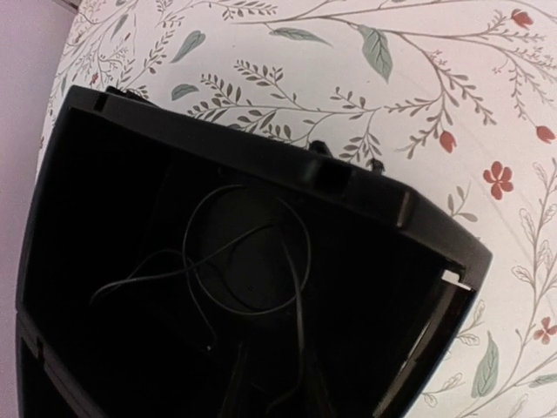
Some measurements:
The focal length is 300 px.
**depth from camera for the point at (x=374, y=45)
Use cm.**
The point at (x=374, y=45) appears at a camera distance of 13.9cm.

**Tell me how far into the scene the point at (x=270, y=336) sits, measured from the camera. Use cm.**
The distance between the lens and the point at (x=270, y=336) is 13.9cm.

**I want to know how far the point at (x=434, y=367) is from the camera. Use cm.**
The point at (x=434, y=367) is at a depth of 8.5cm.

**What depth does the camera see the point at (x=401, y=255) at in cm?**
The depth of the point at (x=401, y=255) is 12.2cm.

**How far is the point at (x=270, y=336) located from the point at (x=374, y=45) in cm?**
Measured in 3D, the distance from the point at (x=270, y=336) to the point at (x=374, y=45) is 16.2cm.

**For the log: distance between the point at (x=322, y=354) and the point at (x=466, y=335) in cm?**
A straight line from the point at (x=322, y=354) to the point at (x=466, y=335) would be 6.9cm long.

